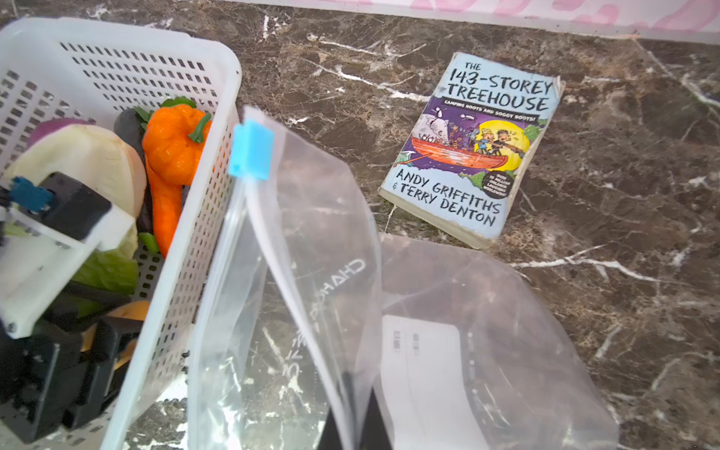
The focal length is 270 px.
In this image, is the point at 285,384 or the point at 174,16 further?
the point at 174,16

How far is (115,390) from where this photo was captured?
0.621 feet

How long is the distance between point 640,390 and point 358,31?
1.656ft

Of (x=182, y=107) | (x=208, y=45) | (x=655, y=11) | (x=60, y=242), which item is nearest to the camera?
(x=60, y=242)

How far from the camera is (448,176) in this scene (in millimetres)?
302

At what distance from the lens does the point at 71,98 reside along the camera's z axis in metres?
0.30

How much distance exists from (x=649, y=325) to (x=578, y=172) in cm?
16.4

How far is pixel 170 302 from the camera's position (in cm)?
20.0

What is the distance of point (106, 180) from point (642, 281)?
0.52 meters

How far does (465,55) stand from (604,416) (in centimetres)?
39.0

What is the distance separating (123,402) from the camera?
0.17 meters

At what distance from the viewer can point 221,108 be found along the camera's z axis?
0.23 meters

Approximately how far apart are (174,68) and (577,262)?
45.5cm

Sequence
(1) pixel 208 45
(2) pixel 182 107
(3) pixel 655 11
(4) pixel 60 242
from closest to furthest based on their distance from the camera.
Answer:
(4) pixel 60 242 < (1) pixel 208 45 < (2) pixel 182 107 < (3) pixel 655 11

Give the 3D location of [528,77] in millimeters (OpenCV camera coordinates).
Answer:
(195, -159, 325)

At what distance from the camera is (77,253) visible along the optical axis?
158 mm

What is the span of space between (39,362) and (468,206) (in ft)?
1.13

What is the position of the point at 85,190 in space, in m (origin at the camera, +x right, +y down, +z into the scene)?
(-0.171, -0.020, 0.165)

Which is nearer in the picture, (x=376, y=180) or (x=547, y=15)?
(x=376, y=180)

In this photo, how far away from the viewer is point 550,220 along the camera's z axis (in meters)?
0.31

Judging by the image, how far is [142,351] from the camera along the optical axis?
0.17 metres

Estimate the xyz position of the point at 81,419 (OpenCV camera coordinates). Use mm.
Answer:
(-182, 119, 169)

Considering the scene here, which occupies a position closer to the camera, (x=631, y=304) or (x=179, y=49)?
(x=179, y=49)
